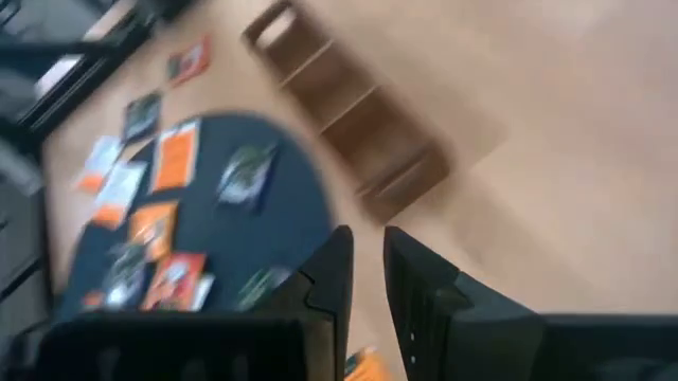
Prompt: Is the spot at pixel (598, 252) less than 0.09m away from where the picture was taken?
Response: No.

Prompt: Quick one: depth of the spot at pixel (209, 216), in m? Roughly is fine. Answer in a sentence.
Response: The spot at pixel (209, 216) lies at roughly 0.37m from the camera.

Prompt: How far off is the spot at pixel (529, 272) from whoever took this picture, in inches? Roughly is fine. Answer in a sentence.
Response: Measured from the camera, the spot at pixel (529, 272) is 9in away.

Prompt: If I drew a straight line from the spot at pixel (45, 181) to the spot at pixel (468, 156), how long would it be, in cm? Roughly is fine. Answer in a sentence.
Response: The spot at pixel (45, 181) and the spot at pixel (468, 156) are 65cm apart.

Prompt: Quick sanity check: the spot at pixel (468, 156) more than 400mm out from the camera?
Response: No.

